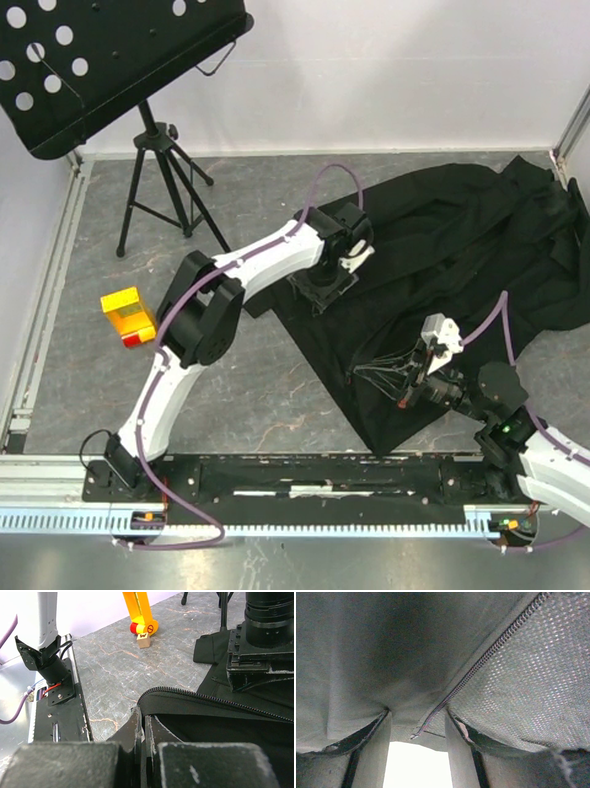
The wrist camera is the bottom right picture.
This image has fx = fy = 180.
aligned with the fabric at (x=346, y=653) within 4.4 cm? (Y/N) N
